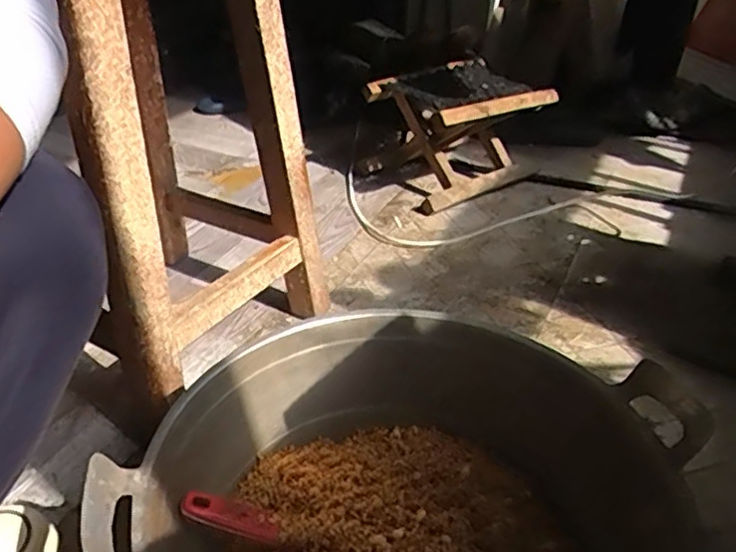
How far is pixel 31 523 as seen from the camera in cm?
56.5

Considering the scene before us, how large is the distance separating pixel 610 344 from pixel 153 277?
1.988 feet

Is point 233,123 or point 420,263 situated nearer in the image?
point 420,263

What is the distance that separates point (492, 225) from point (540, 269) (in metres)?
0.17

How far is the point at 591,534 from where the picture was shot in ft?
1.74

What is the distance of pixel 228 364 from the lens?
0.57 m

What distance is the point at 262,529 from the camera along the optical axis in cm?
50.1

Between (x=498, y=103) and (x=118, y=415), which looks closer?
(x=118, y=415)

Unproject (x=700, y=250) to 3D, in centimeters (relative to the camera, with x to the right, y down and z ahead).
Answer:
(55.5, -4.3, 110.4)

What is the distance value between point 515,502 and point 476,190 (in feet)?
2.51

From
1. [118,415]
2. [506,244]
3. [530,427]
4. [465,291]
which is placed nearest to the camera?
[530,427]

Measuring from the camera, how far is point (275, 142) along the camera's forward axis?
0.77m

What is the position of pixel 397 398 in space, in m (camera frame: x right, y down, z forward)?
(0.030, 0.124, 0.657)

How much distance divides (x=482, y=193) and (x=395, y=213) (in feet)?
0.58

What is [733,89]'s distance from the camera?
155.3cm

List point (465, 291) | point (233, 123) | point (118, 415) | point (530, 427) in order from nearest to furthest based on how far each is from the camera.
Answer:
point (530, 427), point (118, 415), point (465, 291), point (233, 123)

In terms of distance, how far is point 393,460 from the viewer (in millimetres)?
581

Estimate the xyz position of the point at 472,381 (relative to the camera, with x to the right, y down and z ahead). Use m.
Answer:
(0.100, 0.101, 0.624)

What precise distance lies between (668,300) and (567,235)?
213 millimetres

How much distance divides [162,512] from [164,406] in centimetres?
21.9

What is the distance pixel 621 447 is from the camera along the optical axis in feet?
1.73

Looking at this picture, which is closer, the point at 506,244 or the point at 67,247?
the point at 67,247

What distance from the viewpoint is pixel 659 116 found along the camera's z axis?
4.722ft
